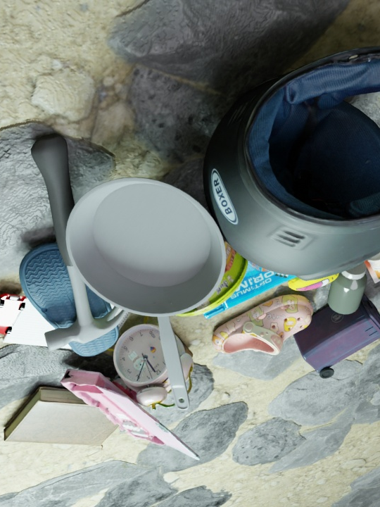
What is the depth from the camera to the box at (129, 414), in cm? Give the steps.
Opposite edges: (72, 369), (197, 460)
Physical size across the view ≈ 26.9 cm
Size in the image = sqrt((197 - 72)^2 + (460 - 369)^2) = 155 px
Focal length ≈ 650 px
Depth = focal length * physical size / size in the image = 650 * 26.9 / 155 = 112.8 cm
